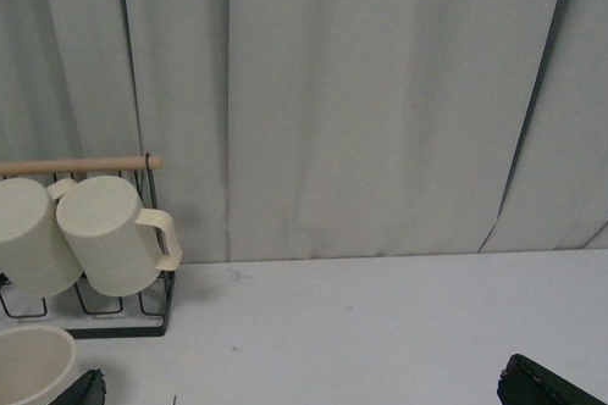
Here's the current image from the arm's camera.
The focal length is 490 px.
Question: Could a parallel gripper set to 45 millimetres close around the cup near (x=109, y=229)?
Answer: No.

